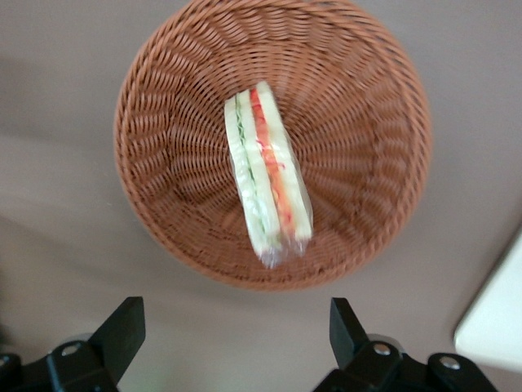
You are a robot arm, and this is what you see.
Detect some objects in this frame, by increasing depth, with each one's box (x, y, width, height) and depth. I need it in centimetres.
- wrapped sandwich: [224, 82, 88, 186], 25.0 cm
- brown wicker basket: [115, 0, 316, 290], 31.3 cm
- white plastic object: [454, 229, 68, 143], 42.3 cm

